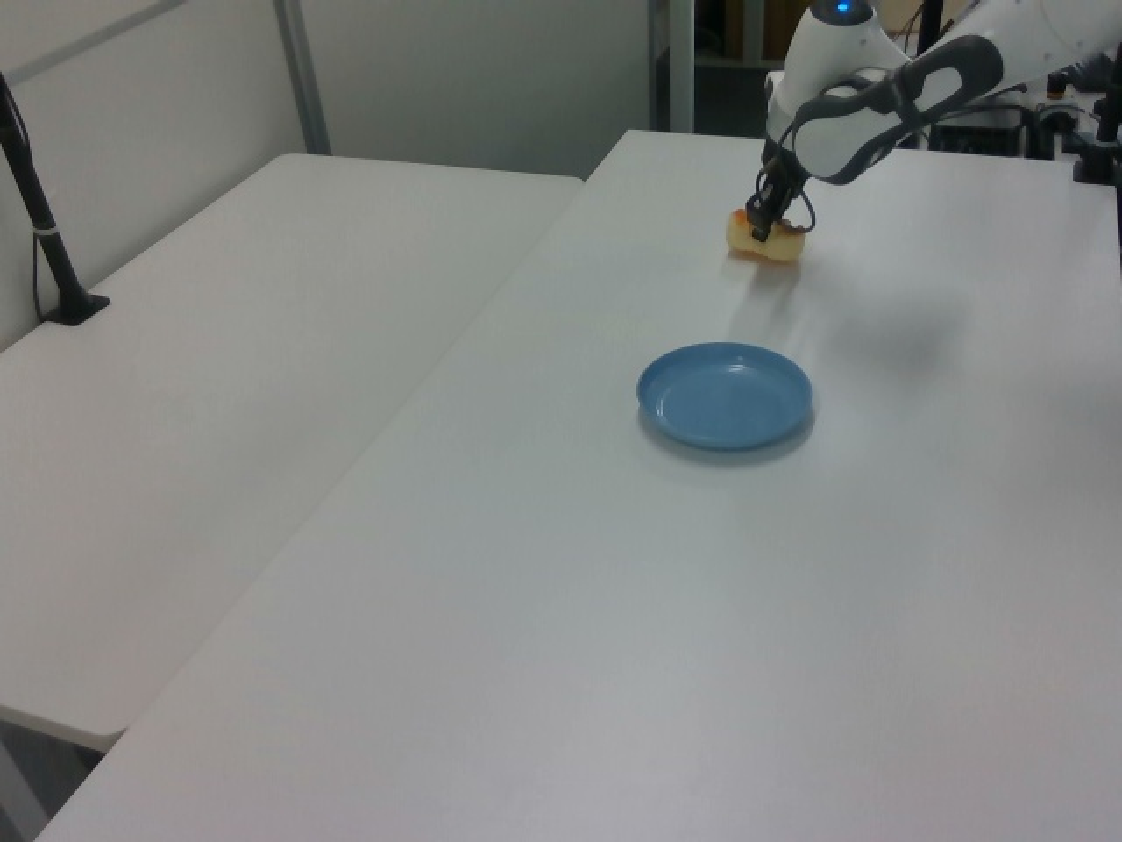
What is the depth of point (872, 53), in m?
1.189
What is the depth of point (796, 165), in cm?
134.6
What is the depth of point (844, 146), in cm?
115.1
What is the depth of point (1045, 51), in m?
1.001
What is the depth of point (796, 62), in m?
1.235
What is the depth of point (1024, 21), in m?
0.995
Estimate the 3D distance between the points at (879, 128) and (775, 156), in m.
0.243
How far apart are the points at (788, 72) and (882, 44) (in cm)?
11.3
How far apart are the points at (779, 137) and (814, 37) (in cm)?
14.5
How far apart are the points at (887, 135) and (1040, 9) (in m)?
0.186
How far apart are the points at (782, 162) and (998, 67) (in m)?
0.359
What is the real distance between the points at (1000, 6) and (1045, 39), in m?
0.054
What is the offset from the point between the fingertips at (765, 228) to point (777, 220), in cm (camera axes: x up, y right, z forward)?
1.2, 1.6, -0.4
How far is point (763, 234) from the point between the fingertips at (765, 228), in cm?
2.7
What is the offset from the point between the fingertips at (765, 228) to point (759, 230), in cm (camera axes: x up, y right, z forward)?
-0.8, -1.4, -3.3
